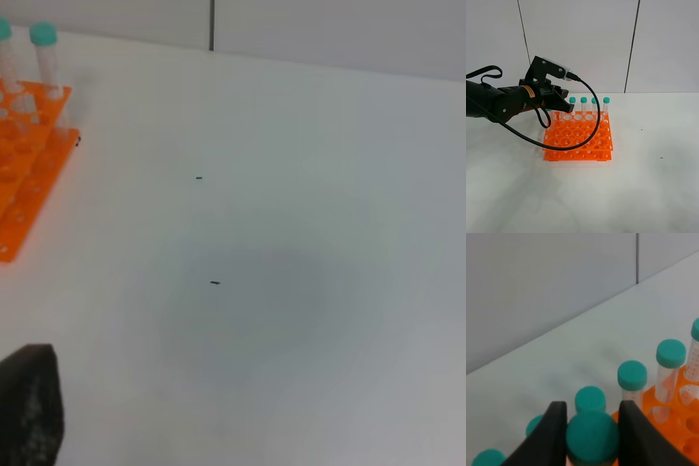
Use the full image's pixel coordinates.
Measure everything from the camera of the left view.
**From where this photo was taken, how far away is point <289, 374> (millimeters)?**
That's 424 mm.

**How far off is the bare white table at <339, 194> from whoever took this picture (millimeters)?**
It's roughly 553 mm from the lens.

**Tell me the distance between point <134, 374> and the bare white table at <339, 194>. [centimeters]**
Approximately 25.5 cm.

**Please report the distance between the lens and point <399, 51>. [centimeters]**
67.7 cm, roughly.

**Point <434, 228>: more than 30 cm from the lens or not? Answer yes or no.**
Yes

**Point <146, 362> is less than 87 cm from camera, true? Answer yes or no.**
Yes

